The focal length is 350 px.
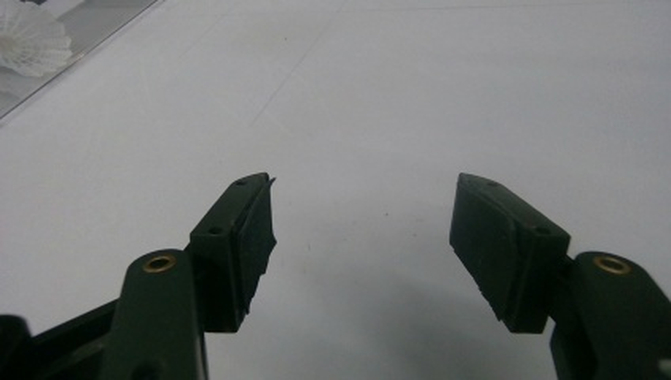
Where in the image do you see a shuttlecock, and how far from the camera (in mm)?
(32, 40), 334 mm

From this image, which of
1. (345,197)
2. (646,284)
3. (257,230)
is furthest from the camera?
(345,197)

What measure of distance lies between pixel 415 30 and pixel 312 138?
0.112 meters

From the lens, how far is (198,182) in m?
0.184

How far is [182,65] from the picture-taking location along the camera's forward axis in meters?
0.273

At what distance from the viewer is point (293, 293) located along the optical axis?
0.435 feet

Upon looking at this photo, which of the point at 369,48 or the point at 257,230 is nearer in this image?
the point at 257,230

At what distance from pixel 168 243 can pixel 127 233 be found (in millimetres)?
28

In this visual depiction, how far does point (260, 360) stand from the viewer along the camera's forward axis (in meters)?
0.120

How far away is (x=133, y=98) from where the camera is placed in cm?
25.7

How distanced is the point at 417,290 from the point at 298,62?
177mm

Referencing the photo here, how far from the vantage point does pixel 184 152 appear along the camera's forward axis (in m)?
0.203

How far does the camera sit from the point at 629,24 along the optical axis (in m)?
0.188

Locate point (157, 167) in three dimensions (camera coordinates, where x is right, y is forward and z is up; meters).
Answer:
(-0.103, 0.200, 0.013)

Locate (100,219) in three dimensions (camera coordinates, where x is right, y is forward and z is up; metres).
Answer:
(-0.126, 0.183, -0.016)

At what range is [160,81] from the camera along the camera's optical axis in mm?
266

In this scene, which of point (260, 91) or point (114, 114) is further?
point (114, 114)

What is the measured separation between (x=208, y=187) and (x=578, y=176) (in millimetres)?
170
